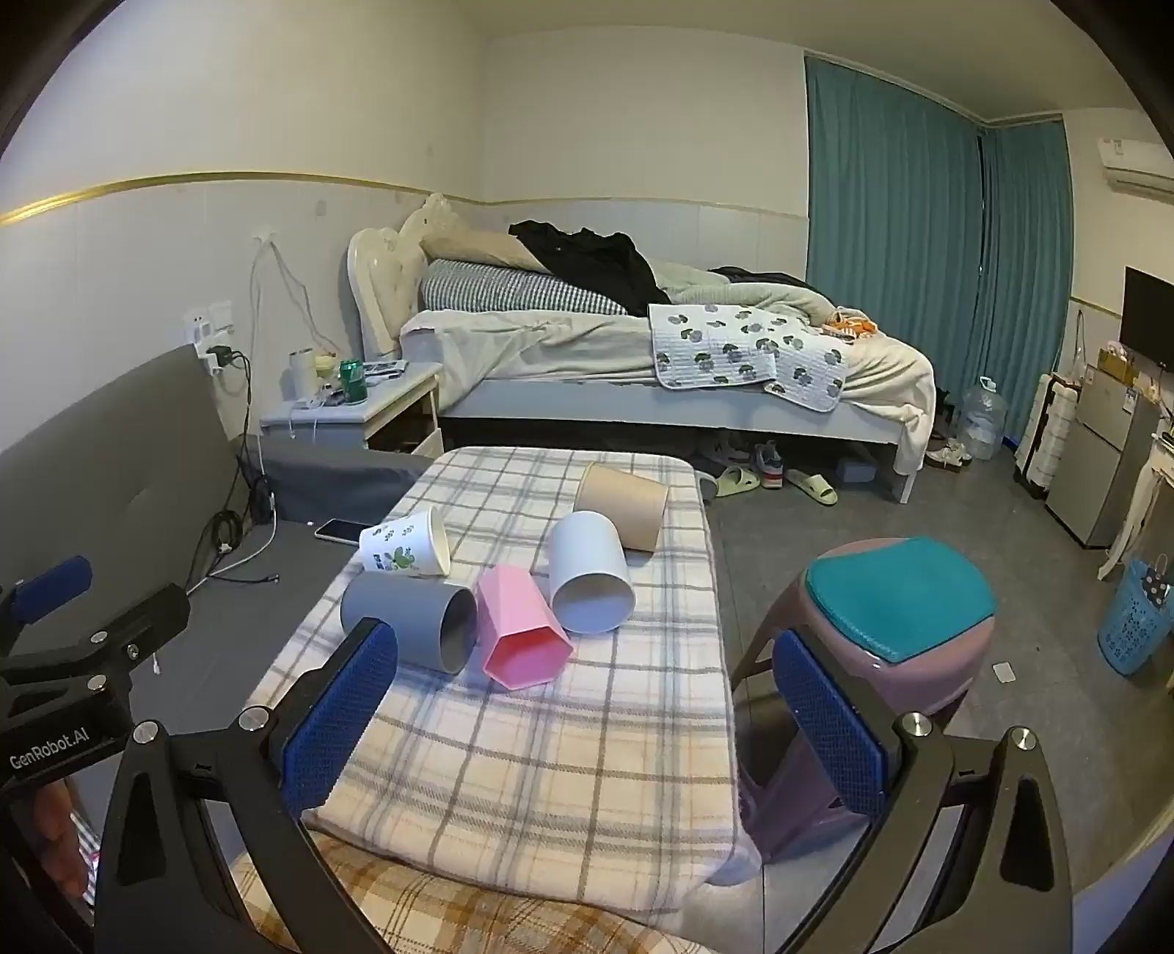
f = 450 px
breadth of the pink cup at (523, 643): 57mm
depth reading for the pink cup at (523, 643): 310mm
the tan cup at (633, 501) camera range: 440mm
